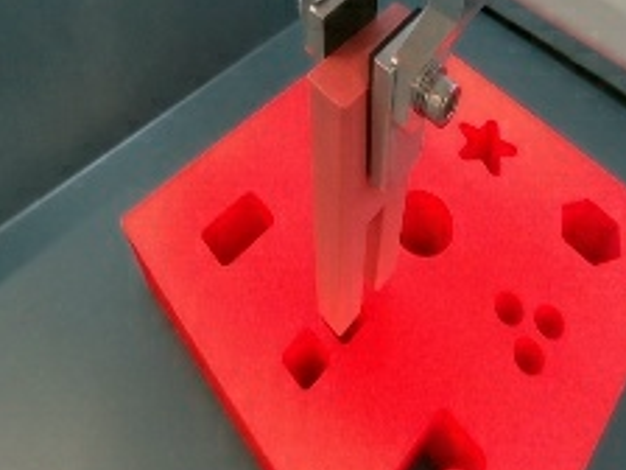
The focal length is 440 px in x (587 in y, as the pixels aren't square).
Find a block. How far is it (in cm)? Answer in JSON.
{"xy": [448, 437], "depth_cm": 20.3}
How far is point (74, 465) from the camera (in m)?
0.226
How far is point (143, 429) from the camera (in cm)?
23.6
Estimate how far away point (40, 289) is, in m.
0.273
